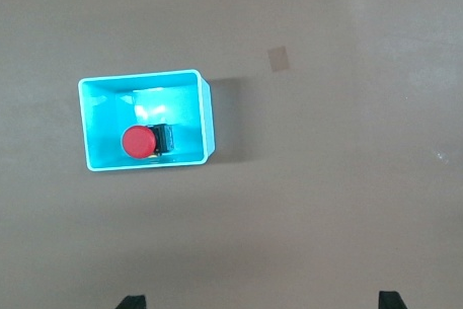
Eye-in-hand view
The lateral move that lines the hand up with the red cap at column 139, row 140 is 161 millimetres to the left.
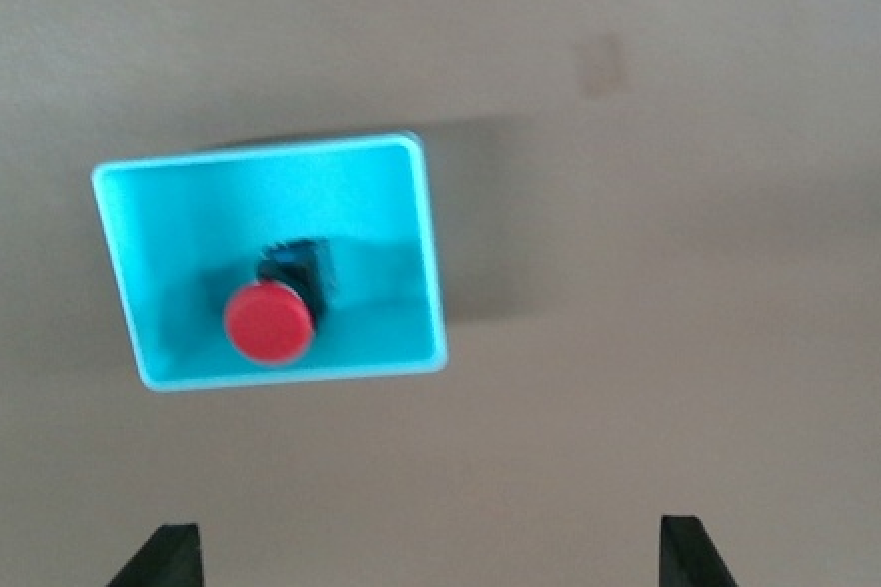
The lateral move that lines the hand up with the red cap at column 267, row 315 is 86 millimetres to the left.
